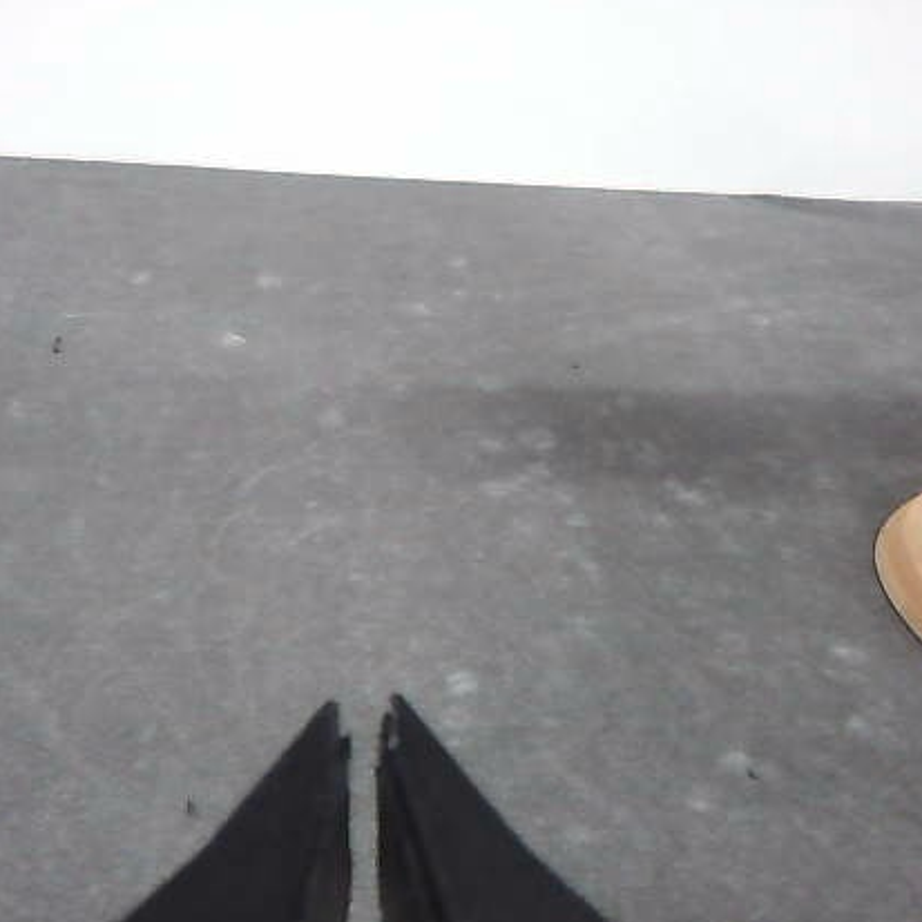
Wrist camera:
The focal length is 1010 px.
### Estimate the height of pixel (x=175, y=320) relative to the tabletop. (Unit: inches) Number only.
0.0

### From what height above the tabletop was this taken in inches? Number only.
8.0

